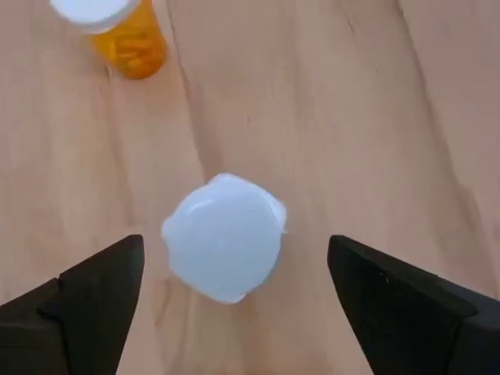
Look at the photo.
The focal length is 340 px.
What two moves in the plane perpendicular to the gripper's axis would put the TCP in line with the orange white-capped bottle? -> Shift 52 millimetres left and 74 millimetres up.
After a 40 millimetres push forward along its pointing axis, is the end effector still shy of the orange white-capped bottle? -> yes
